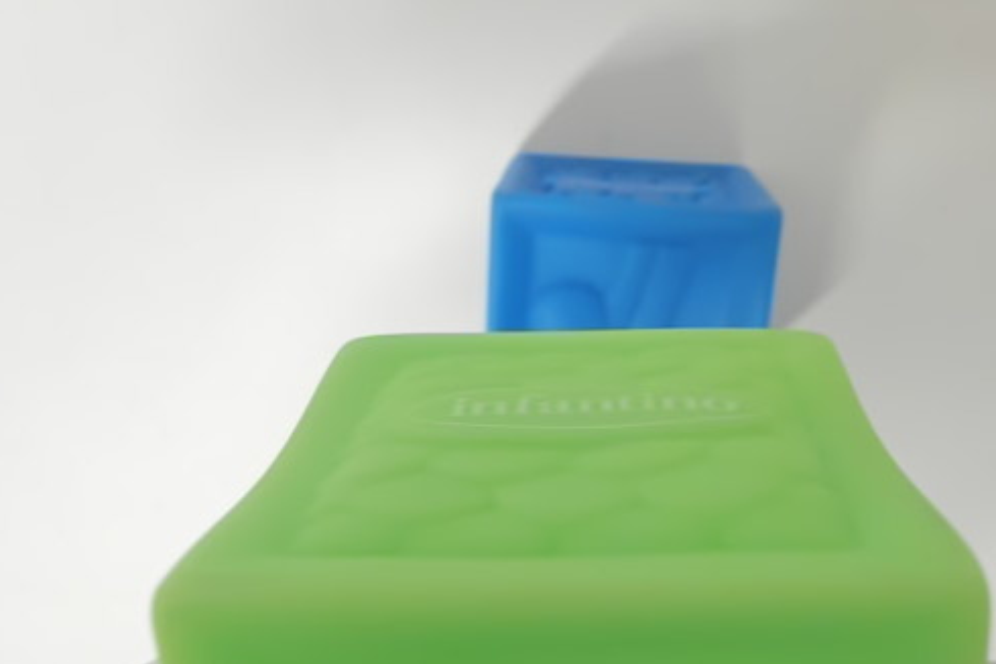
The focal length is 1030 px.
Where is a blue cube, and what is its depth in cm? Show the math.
Location: (600, 242)
Edges: (493, 241), (777, 250)
Apparent size = √((777 − 493)² + (250 − 241)²) = 284 px
Physical size ≈ 5.3 cm
Distance from the camera = focal length × physical size ÷ apparent size = 1030 × 5.3 ÷ 284 = 19.2 cm
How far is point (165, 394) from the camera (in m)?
0.253
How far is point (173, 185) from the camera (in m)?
0.239
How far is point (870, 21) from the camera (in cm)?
22.8
